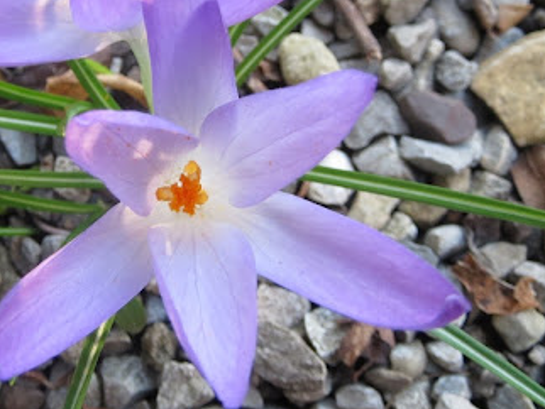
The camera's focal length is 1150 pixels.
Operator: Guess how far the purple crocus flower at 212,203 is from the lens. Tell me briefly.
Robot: Maybe 15.8 cm.
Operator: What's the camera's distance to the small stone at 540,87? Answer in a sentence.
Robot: It's about 21.7 cm away.
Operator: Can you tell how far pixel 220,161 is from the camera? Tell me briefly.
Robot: 15.3 cm, roughly.
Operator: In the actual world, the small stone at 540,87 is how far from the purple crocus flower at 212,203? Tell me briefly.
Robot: About 9.0 cm apart.
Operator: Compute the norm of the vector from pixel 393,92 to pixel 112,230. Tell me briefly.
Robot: Close to 8.8 cm.
